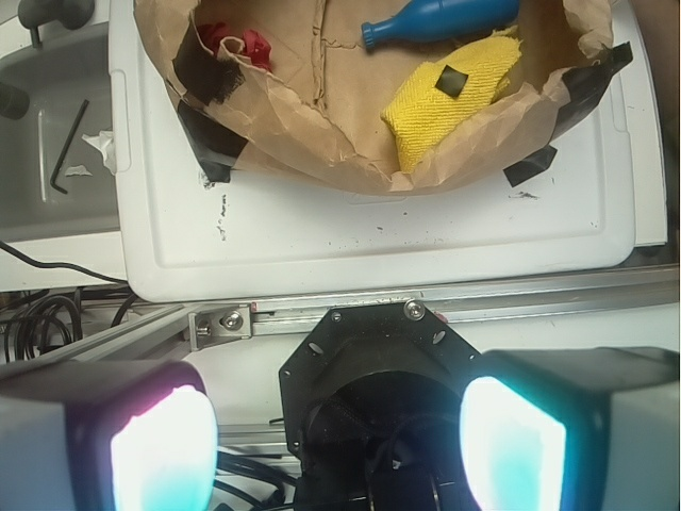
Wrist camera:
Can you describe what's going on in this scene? A brown paper bag held down with black tape sits open on a white plastic surface, with a blue bottle-shaped object, a yellow cloth-like item and something red inside. Below it are metal rails, a black mount and two brightly glowing gripper fingers. On the left there is a grey tray with a hex key in it, along with some black cables.
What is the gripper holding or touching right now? Nothing.
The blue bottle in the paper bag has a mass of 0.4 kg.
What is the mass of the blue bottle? The blue bottle has a mass of 0.4 kg.
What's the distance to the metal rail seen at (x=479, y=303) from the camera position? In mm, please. Estimated at 271 millimeters.
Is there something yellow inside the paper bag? Yes, there is.
